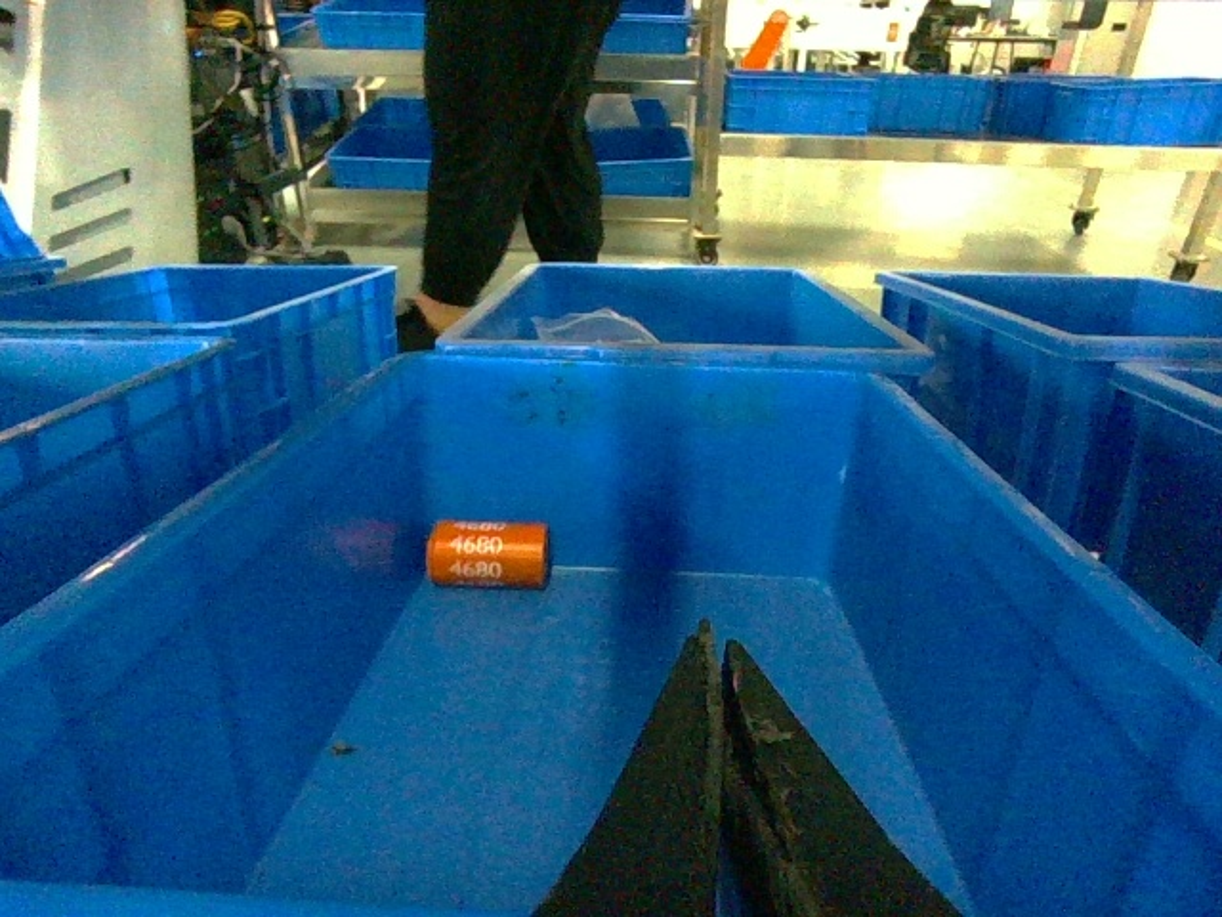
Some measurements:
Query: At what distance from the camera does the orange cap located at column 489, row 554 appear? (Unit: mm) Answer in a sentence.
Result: The orange cap located at column 489, row 554 is at a depth of 510 millimetres.
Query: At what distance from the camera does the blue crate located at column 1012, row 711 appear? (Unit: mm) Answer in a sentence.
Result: The blue crate located at column 1012, row 711 is at a depth of 282 millimetres.
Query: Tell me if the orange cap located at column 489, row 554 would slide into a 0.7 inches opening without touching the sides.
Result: Nope.
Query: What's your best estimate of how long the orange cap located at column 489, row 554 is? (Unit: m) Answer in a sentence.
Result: The actual length of the orange cap located at column 489, row 554 is close to 0.079 metres.
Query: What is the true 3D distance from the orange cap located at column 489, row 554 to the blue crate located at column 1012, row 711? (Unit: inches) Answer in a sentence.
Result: A string stretched from the orange cap located at column 489, row 554 to the blue crate located at column 1012, row 711 would measure 12.9 inches.
